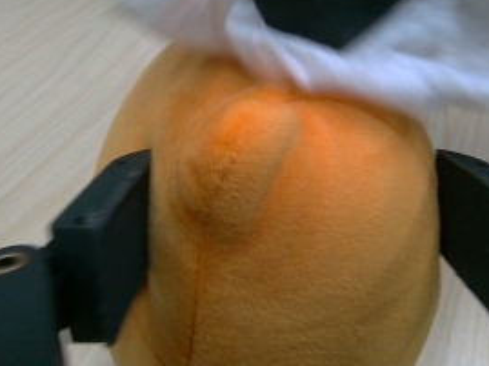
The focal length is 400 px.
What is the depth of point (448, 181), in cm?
8.8
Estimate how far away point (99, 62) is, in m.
0.312
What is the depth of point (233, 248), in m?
0.068
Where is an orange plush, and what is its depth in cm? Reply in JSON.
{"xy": [293, 275], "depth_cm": 6.8}
